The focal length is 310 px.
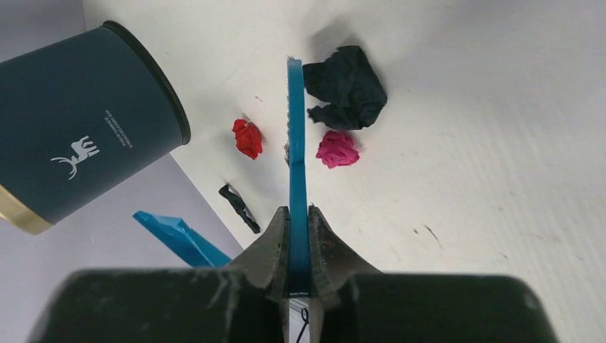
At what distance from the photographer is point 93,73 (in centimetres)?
41.5

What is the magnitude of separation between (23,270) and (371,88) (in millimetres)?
769

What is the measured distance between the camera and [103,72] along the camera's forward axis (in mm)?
421

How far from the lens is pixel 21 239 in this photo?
61.2cm

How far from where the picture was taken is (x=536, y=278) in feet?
0.725

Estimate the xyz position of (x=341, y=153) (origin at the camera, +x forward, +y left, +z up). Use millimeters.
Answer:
(256, -31, 17)

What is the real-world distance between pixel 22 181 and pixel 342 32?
1.376 ft

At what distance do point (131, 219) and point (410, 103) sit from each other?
0.713 m

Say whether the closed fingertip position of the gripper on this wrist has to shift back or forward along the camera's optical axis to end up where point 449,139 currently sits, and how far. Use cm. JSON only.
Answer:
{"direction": "forward", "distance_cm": 5.1}

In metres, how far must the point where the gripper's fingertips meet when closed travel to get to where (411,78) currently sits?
0.113

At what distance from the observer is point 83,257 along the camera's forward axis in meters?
0.663

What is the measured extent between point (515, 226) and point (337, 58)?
166 millimetres

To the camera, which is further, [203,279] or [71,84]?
[71,84]

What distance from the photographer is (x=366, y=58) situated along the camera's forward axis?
8.07 inches

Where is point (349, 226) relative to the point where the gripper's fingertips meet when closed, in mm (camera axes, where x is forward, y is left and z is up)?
(211, -54, -43)

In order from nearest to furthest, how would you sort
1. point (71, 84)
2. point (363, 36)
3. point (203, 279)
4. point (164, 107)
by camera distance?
1. point (203, 279)
2. point (363, 36)
3. point (71, 84)
4. point (164, 107)

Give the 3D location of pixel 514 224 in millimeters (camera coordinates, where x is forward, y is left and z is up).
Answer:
(206, -142, -33)

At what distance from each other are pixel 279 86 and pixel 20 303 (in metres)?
0.708

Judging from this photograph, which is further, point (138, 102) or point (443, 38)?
point (138, 102)

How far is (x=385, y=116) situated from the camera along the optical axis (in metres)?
0.225

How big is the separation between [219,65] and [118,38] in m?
0.215

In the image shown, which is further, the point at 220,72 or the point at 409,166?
the point at 220,72

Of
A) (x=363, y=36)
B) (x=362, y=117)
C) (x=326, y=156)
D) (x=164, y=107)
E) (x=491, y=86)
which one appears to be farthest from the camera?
(x=164, y=107)

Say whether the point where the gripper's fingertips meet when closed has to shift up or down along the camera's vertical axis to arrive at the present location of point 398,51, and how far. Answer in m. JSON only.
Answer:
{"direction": "up", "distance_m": 0.093}

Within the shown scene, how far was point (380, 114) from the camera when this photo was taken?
0.746ft

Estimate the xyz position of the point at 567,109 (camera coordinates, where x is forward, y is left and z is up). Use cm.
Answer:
(14.7, -12.7, 3.1)

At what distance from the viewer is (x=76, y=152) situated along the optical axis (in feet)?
1.331
